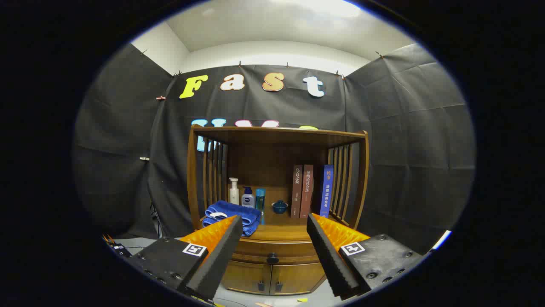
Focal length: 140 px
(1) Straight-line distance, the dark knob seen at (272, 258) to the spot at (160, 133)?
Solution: Estimated: 1.435 m.
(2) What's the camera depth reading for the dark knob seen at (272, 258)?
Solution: It's about 0.335 m away.
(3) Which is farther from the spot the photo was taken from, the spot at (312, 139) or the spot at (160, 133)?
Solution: Farther: the spot at (160, 133)
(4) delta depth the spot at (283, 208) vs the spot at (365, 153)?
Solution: Just about 0.232 m.
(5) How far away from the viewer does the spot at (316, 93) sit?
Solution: 1.174 m, roughly.
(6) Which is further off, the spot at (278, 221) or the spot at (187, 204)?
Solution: the spot at (187, 204)
